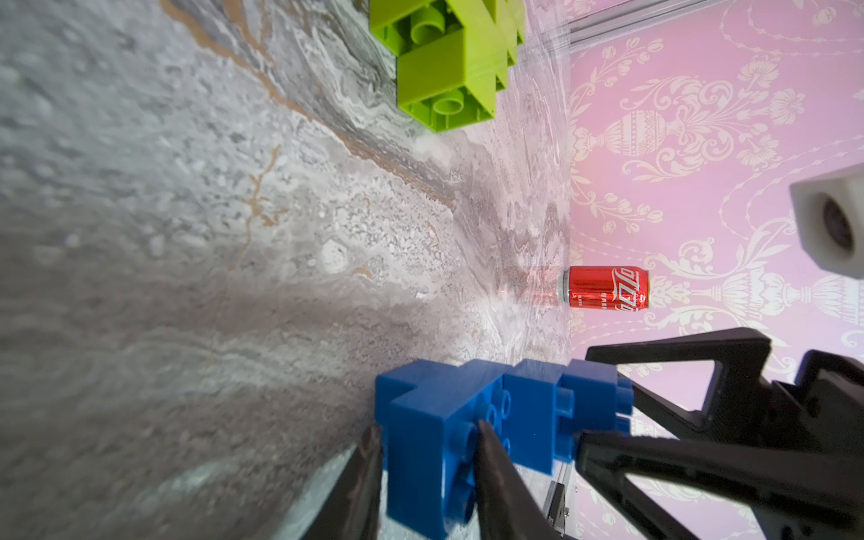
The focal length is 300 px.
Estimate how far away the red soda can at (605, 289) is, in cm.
43.6
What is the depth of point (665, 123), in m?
0.56
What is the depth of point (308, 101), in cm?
9.0
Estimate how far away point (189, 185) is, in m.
0.07
